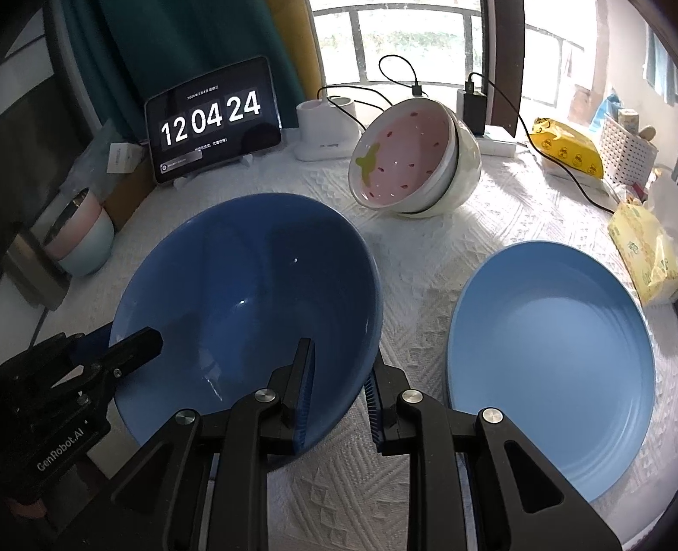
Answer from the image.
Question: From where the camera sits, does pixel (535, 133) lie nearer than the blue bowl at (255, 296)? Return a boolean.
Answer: False

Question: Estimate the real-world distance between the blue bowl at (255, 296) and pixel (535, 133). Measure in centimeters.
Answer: I'd say 43.4 cm.

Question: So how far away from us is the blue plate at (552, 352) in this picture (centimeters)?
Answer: The blue plate at (552, 352) sits about 13.8 cm away.

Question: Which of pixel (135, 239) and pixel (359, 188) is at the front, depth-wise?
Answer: It's pixel (359, 188).

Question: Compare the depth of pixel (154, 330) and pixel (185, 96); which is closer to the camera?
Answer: Pixel (154, 330).

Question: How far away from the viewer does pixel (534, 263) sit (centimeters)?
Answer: It's about 16.4 cm away.

